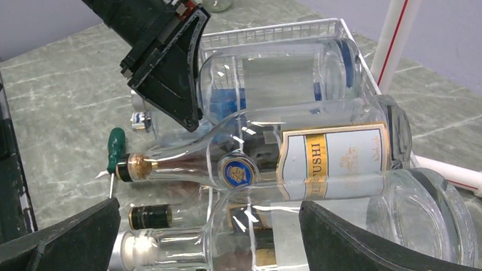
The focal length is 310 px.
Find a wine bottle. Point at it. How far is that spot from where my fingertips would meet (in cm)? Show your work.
Where the fingertips would meet: pixel (207, 208), depth ≈ 14.9 cm
Wine bottle: pixel (328, 138), depth ≈ 24.3 cm
Ahead = object depth - fingertip depth = 24.3 - 14.9 = 9.4 cm
Right of the fingertips ≈ 9.1 cm
Down from the fingertips ≈ -4.3 cm
Distance = √(ahead² + right² + down²) = √(9.4² + 9.1² + (-4.3)²) = 13.8 cm
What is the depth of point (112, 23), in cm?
29.5
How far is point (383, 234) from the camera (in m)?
0.193
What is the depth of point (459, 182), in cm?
39.4
